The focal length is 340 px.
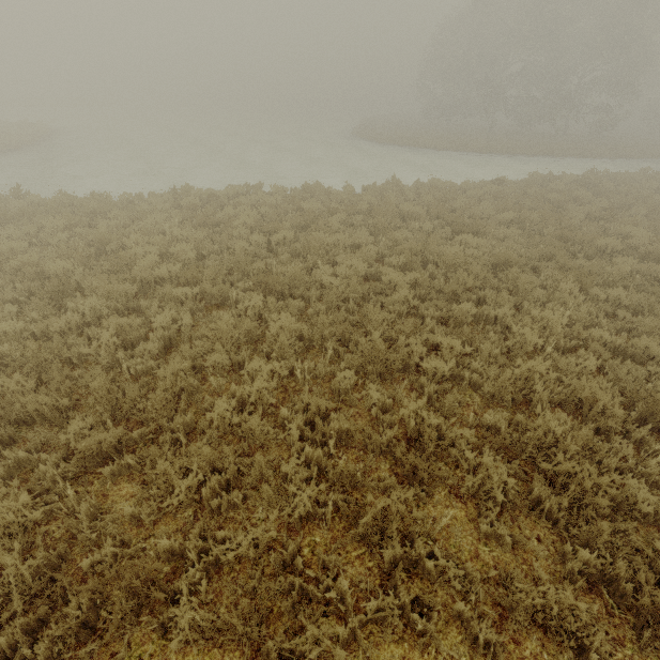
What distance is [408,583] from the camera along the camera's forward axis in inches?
132

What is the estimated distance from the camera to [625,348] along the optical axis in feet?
20.4

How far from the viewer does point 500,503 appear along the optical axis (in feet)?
12.5

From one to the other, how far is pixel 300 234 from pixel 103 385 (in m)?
7.10

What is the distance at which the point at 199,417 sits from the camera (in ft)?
16.1

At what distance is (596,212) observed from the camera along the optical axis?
40.4ft

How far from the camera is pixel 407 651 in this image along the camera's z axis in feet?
9.65

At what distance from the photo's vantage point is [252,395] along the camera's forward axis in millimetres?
4686

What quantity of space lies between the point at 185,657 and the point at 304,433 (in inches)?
92.5

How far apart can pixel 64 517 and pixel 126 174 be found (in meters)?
19.8

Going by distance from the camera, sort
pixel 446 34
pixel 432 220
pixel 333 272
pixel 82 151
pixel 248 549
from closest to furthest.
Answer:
pixel 248 549
pixel 333 272
pixel 432 220
pixel 82 151
pixel 446 34

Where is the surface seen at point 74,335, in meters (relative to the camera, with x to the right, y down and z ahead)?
(-4.49, 0.09, 6.02)

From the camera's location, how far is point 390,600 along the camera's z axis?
9.55 feet

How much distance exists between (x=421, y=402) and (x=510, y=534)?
1694mm

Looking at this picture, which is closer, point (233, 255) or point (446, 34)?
point (233, 255)

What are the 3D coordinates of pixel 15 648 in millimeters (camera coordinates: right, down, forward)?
(-2576, 2609, 2824)

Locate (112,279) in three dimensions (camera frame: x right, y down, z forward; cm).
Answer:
(-455, -106, 718)

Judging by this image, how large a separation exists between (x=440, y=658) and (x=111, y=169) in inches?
951

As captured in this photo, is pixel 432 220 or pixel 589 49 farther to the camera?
pixel 589 49

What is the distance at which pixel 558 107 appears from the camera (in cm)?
3085

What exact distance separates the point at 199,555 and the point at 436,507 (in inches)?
102

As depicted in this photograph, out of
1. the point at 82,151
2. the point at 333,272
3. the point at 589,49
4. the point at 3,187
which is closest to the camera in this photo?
the point at 333,272

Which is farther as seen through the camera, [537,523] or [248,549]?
[537,523]
